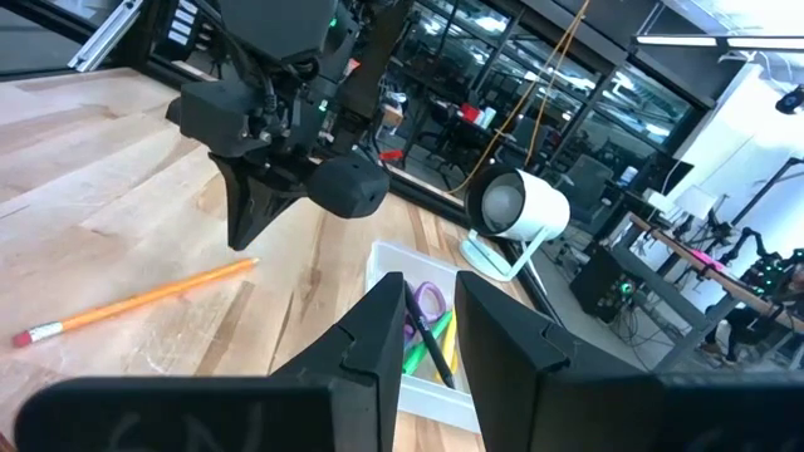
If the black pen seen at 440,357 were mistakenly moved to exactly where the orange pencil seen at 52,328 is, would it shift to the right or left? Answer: left
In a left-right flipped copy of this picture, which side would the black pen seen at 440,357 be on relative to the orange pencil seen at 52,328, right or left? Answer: left
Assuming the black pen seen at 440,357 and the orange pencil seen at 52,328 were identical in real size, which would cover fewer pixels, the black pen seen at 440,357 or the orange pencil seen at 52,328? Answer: the black pen
